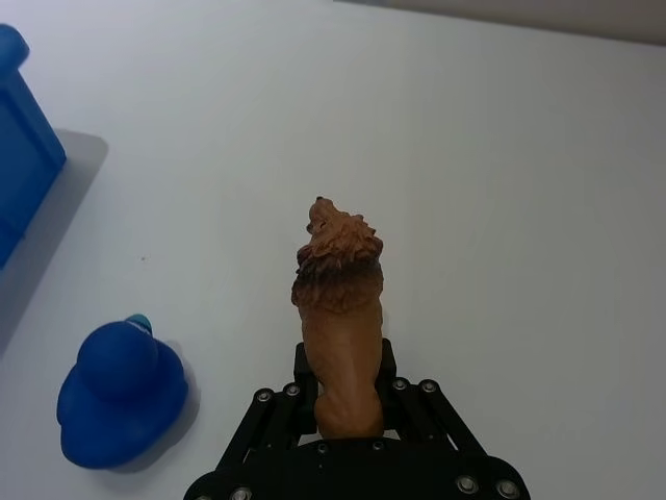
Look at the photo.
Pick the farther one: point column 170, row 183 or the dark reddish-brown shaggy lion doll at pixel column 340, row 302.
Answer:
Point column 170, row 183
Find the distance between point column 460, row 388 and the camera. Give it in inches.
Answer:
7.4 inches
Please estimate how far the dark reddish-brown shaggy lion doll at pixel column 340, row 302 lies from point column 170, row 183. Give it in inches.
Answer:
5.8 inches
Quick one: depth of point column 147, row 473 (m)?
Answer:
0.160 metres
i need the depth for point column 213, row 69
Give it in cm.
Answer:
30.3 centimetres
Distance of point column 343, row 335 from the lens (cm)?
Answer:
14.6 centimetres
